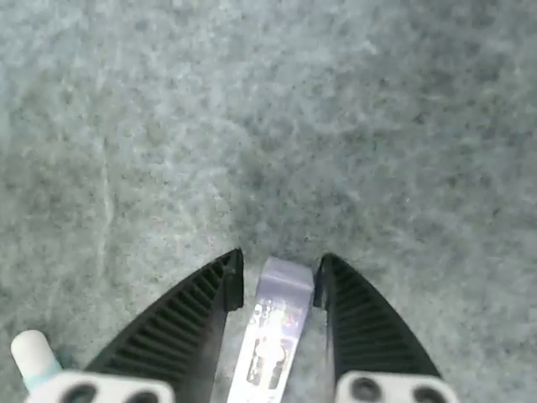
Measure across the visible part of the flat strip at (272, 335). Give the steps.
Actual size ≈ 1.7 cm
Edges: (246, 328), (298, 342)
Apparent size = √((298 - 246)² + (342 - 328)²) = 54 px
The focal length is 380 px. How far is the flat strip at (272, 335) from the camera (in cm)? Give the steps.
Depth = focal length · actual size / apparent size = 380 · 1.7 / 54 = 12.0 cm
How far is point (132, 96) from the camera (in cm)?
12.2
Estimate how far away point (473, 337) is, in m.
0.120
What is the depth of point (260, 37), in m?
0.114
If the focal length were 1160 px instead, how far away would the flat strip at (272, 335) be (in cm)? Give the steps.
Depth = focal length · actual size / apparent size = 1160 · 1.7 / 54 = 36.5 cm
